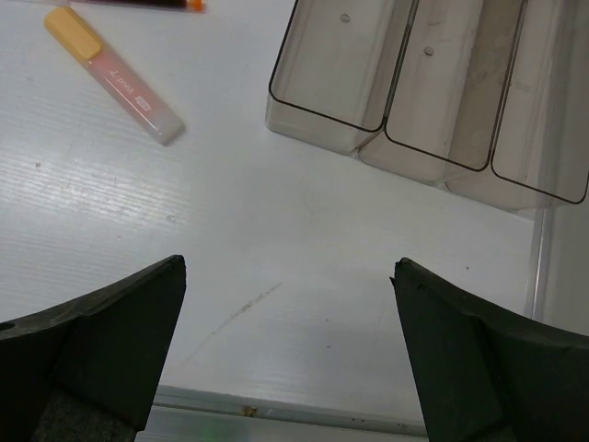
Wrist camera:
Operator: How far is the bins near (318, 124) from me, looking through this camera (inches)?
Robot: 9.5in
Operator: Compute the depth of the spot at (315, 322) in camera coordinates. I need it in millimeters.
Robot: 274mm
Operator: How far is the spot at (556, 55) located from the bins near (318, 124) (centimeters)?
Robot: 24.9cm
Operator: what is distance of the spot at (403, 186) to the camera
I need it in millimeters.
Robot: 293mm
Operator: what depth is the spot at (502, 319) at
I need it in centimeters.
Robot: 8.4cm
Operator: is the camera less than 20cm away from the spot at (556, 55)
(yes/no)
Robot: No
